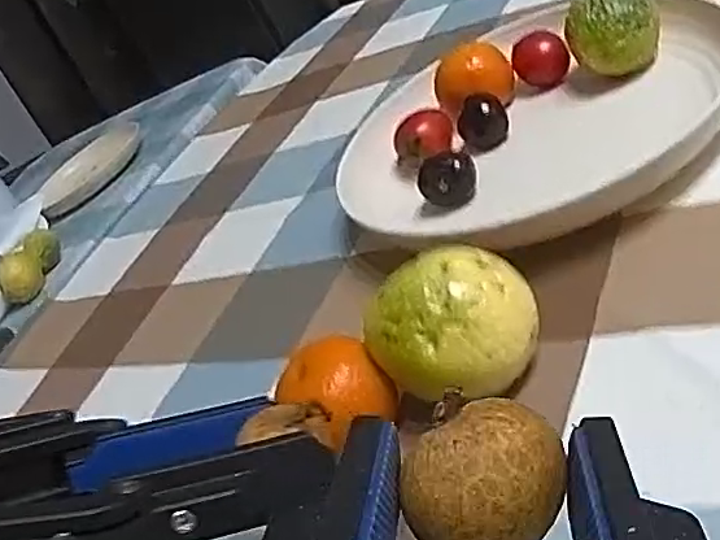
The breadth of the big yellow-green fruit at (453, 322) is about 1.9 inches.
Of the big yellow-green fruit at (453, 322) and the green-yellow fruit at (611, 22), the more remote from the camera is the green-yellow fruit.
